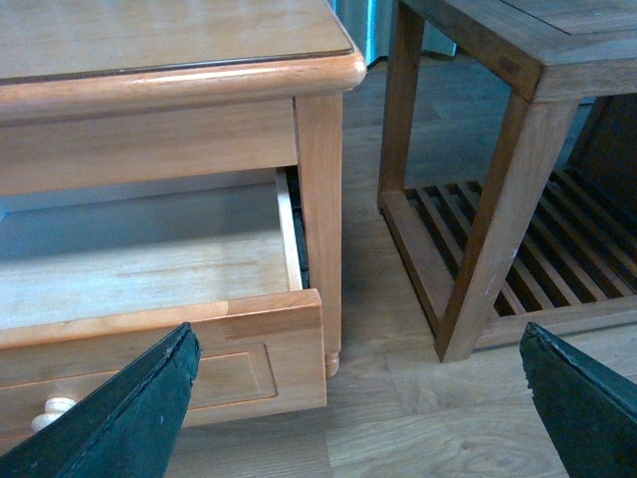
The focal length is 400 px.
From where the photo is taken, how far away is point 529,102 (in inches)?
13.29

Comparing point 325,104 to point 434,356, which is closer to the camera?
point 325,104

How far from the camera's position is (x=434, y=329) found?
65.5 centimetres

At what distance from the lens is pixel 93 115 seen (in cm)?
27.4

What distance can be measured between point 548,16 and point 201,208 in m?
0.43

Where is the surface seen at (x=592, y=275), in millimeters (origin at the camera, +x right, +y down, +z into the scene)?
(494, 57, 709)

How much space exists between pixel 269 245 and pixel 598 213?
0.74 meters

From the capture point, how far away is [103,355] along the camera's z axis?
0.790ft

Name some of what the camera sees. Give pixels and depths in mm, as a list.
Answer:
- slatted side table [498,178]: 402 mm
- drawer [250,340]: 250 mm

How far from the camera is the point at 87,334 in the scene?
0.751 ft

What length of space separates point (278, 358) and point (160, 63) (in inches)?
8.56

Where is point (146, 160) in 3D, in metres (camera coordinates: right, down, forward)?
(-0.136, -0.065, 0.311)

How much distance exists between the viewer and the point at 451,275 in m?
0.74

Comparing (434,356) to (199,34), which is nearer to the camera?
(199,34)

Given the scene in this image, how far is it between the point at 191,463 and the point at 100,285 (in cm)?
30.7

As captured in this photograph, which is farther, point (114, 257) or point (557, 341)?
point (114, 257)

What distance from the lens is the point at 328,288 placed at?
1.515 ft

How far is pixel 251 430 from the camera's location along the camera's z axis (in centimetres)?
57.6
